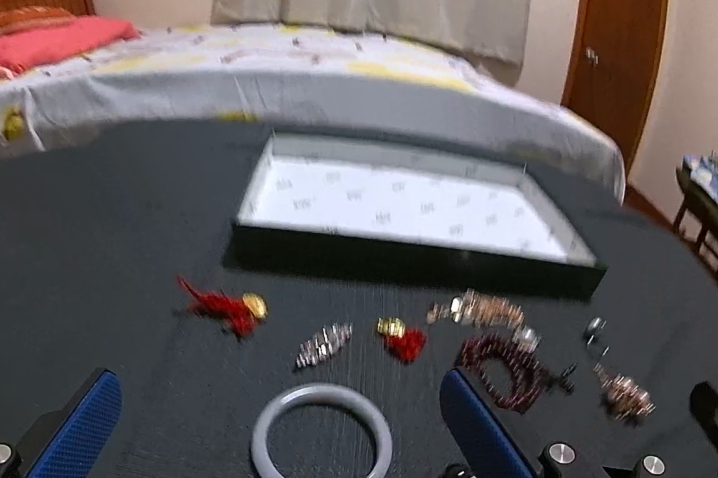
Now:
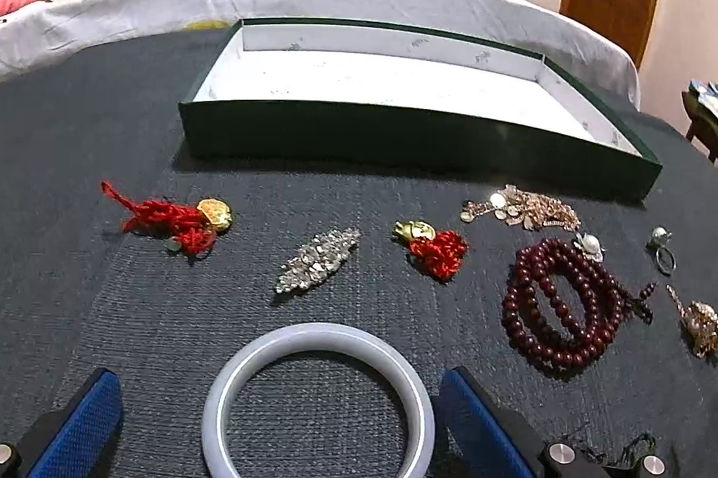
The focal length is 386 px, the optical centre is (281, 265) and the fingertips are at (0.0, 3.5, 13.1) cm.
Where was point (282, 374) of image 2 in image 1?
[298, 415]
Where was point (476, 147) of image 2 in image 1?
[445, 266]
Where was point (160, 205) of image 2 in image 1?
[217, 296]
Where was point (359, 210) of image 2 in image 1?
[355, 309]
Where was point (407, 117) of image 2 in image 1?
[394, 245]
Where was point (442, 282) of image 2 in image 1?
[406, 363]
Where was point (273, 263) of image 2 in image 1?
[295, 345]
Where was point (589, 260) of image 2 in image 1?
[521, 349]
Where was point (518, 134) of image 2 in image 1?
[476, 258]
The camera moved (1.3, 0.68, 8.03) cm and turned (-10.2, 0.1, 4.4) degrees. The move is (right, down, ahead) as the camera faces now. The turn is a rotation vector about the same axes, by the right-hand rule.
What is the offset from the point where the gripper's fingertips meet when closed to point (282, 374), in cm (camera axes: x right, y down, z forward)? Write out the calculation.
Match in image 1: (298, 415)
Lens distortion: too large to triangulate
Estimated depth ≈ 12.4 cm
Right of the camera = (x − centre x) × depth ÷ focal length = (282 − 281) × 12.4 ÷ 386 = 0.0 cm
Down from the camera = (y − centre y) × depth ÷ focal length = (374 − 265) × 12.4 ÷ 386 = 3.5 cm
Offset = (right, down, depth) − fingertips = (0.0, 3.5, 12.4) − (0.0, 3.5, 13.1) = (0.0, 0.0, -0.7) cm
Would the fingertips close on that exact spot? yes
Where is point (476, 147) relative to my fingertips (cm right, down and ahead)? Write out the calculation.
Match in image 1: (445, 266)
Lens distortion: too large to triangulate
Estimated depth ≈ 18.4 cm
Right of the camera ≈ 10.7 cm
Down from the camera ≈ -6.4 cm
Offset = (right, down, depth) − fingertips = (10.7, -6.4, 18.4) − (0.0, 3.5, 13.1) = (10.7, -9.9, 5.3) cm
Would the fingertips close on that exact spot? no
